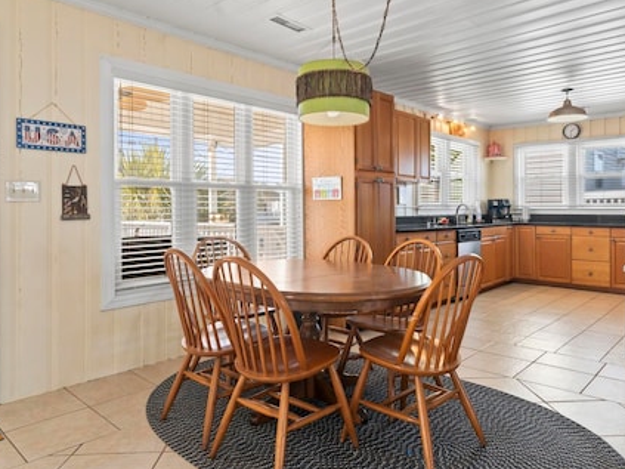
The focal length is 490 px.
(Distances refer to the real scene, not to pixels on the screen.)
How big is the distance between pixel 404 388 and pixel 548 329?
229 centimetres

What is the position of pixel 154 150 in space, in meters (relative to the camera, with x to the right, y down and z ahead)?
(-1.14, -0.61, 3.62)

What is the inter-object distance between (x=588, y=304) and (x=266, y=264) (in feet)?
14.1

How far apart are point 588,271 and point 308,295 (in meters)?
5.55

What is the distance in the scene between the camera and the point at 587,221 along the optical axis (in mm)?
6821

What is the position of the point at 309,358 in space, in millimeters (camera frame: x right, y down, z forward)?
(-11, 560, 2215)

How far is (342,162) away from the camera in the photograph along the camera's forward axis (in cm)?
441

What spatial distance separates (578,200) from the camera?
6.97 meters

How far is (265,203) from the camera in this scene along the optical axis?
14.2 ft

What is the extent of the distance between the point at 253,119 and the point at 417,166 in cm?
201

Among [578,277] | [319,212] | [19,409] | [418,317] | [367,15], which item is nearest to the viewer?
[418,317]

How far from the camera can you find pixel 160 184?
364cm

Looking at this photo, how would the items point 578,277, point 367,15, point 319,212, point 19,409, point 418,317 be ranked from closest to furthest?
point 418,317 < point 19,409 < point 367,15 < point 319,212 < point 578,277

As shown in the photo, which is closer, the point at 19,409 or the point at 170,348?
the point at 19,409

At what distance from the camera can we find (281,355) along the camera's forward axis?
2.24m

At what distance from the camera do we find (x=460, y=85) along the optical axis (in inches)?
204

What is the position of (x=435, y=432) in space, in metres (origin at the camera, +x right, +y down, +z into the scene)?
(0.62, 0.99, 2.42)

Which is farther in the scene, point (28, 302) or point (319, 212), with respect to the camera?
point (319, 212)

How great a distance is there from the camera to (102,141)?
10.8ft

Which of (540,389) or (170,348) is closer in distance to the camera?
(540,389)

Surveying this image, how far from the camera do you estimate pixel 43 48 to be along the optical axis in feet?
9.94

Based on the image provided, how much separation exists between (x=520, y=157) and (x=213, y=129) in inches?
212

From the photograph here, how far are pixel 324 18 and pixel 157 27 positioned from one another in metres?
1.18
